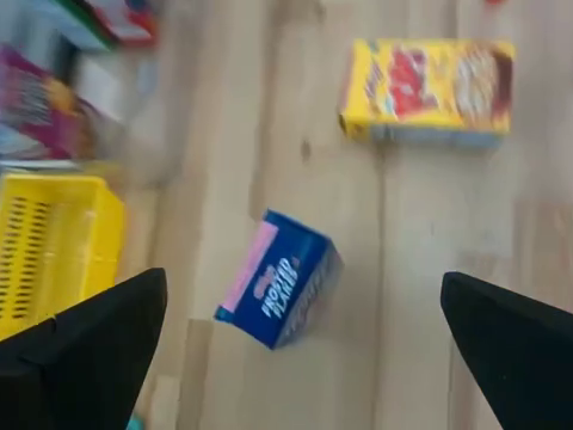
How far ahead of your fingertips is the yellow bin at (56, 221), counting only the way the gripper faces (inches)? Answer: approx. 10.9 in
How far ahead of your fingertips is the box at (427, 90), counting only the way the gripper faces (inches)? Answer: approx. 8.4 in
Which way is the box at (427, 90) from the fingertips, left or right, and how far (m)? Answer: right by 0.109 m
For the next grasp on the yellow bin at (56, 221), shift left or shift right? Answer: left
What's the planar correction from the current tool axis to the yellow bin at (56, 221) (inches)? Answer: left by 9.2 in, then down by 3.3 in
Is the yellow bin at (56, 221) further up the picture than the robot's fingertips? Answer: yes
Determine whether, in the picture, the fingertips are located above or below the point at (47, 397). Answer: above
